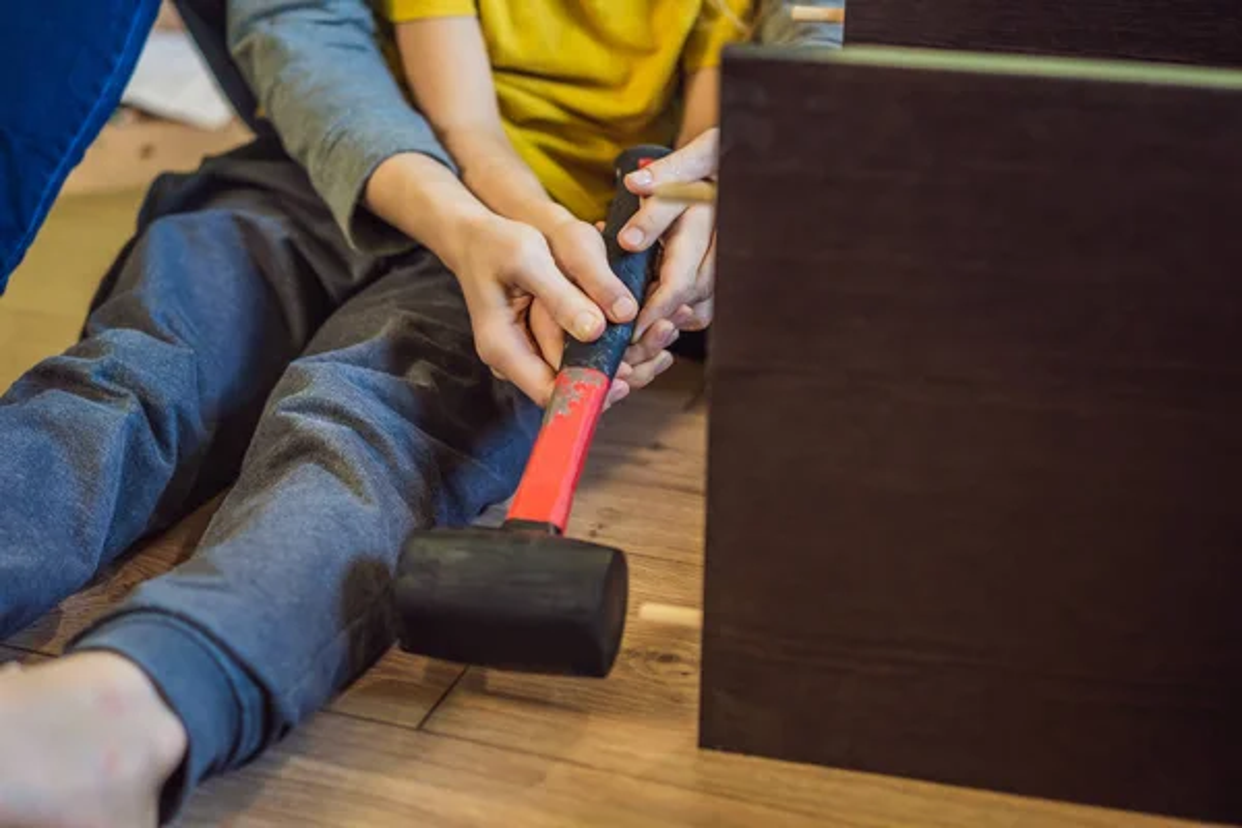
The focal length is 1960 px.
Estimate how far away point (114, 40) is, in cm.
122.7
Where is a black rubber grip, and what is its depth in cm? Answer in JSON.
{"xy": [624, 270], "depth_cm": 113.3}
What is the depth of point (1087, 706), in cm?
96.4
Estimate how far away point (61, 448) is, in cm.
109.9
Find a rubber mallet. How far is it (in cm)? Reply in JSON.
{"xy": [533, 553], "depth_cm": 97.4}
